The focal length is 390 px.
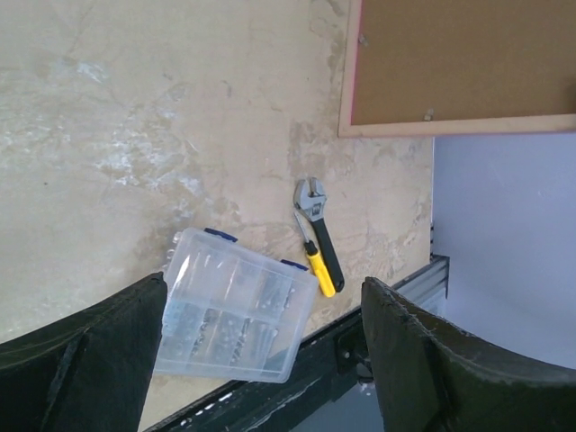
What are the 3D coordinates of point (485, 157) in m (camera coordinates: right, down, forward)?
(0.388, -0.116, 0.758)

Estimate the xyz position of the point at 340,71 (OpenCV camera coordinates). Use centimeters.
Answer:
(7.2, -19.9, 53.3)

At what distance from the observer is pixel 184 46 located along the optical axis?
0.370 m

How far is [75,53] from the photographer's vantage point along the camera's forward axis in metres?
0.306

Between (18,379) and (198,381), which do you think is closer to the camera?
(18,379)

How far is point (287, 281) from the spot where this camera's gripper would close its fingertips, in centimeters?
30.4

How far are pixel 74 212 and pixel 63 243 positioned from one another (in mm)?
27

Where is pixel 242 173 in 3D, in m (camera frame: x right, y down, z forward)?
(-0.051, -0.048, 0.436)

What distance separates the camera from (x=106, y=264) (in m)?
0.341

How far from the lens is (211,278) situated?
384 mm

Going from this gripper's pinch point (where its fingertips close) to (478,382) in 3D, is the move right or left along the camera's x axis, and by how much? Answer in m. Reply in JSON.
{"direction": "right", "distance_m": 0.039}

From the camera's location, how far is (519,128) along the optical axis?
393 mm

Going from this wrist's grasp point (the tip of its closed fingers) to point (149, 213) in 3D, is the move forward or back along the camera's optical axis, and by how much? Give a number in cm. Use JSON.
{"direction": "forward", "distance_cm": 21.7}

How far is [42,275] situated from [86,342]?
270mm

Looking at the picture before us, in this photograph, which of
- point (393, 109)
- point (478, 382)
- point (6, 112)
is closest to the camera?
point (478, 382)

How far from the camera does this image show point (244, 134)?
16.98 inches

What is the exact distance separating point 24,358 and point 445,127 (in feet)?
1.503

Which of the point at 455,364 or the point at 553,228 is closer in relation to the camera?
the point at 455,364

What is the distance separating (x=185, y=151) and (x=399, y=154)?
1.342 feet

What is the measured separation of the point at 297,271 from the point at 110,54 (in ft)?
0.949

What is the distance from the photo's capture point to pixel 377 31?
50.5cm

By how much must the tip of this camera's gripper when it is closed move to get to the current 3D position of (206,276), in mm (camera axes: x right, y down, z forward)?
(-71, 34, 231)

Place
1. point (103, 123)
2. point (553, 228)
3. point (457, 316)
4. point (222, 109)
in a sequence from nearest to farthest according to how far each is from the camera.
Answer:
point (103, 123) → point (222, 109) → point (553, 228) → point (457, 316)

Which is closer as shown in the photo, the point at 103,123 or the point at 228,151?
the point at 103,123

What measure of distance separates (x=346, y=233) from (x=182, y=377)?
12.00 inches

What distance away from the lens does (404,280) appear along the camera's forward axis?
737mm

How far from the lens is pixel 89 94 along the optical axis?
1.037 ft
